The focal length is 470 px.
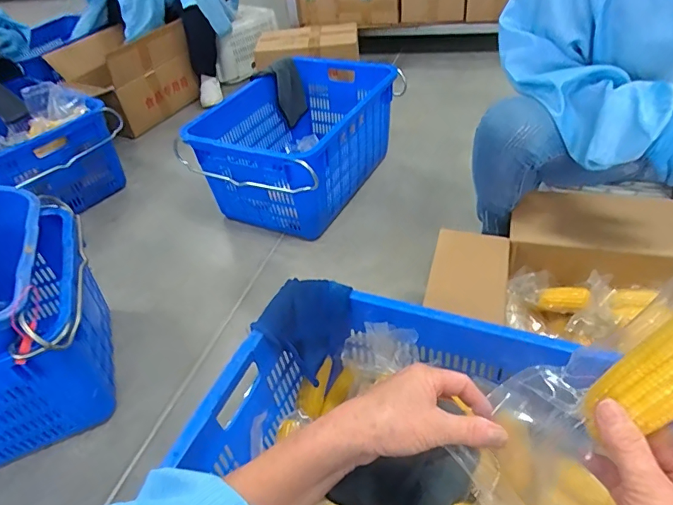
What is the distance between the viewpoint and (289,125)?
166.2 cm

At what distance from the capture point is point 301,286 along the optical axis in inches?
30.91

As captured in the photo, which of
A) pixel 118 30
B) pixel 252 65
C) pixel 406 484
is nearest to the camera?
pixel 406 484

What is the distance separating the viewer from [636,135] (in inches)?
28.79

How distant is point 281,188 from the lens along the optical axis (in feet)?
3.991

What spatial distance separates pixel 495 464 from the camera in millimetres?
690

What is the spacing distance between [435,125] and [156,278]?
114.1 centimetres

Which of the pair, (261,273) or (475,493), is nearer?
(475,493)

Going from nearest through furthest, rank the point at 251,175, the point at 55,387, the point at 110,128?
the point at 55,387 < the point at 251,175 < the point at 110,128

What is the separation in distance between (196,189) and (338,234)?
49.4 cm

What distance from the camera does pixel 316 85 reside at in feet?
5.372

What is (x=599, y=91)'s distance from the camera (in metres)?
0.809

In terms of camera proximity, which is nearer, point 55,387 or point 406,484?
point 406,484

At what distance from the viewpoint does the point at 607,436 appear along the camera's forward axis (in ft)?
0.927

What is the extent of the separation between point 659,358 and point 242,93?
1.396 metres

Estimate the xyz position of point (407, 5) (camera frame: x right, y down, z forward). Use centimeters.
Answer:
(32.9, -114.5, 216.4)

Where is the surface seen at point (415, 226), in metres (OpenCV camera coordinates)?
(0.234, -0.076, 1.393)

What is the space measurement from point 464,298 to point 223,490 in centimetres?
60.2

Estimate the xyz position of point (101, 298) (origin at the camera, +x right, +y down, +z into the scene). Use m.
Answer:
(-0.563, 0.110, 1.118)

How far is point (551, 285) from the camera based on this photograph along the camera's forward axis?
0.952 meters

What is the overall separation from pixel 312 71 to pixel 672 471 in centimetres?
155.8

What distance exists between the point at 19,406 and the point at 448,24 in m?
2.135
